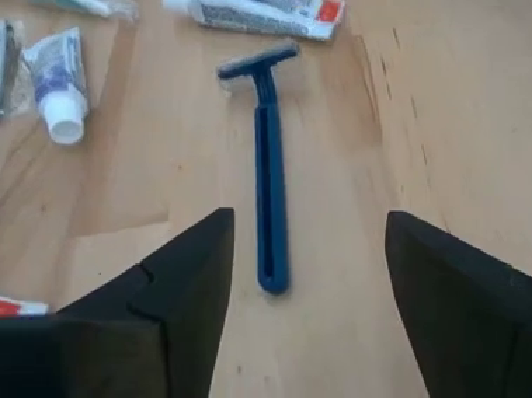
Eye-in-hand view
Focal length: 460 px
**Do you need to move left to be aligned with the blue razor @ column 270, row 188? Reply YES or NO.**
YES.

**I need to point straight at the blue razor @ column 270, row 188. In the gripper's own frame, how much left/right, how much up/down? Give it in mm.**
Left by 13 millimetres, then down by 23 millimetres.

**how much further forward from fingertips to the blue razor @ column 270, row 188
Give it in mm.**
68 millimetres.

